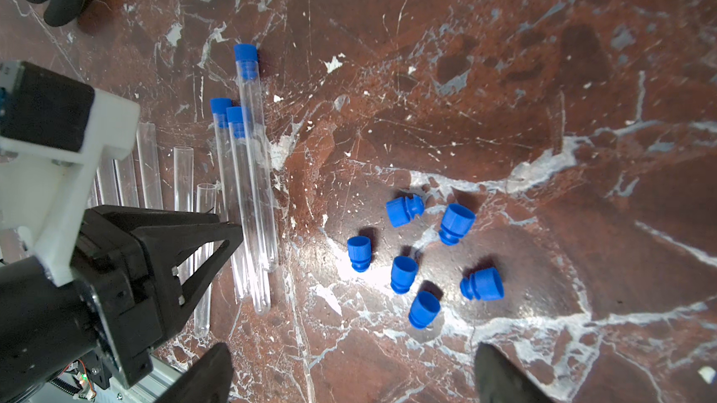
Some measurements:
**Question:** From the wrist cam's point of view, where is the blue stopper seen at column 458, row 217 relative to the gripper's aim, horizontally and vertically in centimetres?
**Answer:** 5.7 right, 1.0 up

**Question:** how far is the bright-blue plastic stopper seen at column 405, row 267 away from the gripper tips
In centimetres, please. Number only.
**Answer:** 8.5

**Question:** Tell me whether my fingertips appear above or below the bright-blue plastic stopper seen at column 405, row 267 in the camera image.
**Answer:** below

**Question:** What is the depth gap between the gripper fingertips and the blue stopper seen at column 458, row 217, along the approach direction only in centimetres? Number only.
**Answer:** 6.9

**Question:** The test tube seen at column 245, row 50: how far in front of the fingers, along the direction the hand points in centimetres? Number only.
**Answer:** 15.4

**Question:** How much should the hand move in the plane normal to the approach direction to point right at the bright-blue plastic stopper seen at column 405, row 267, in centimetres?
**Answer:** 3.3 right, 2.7 down

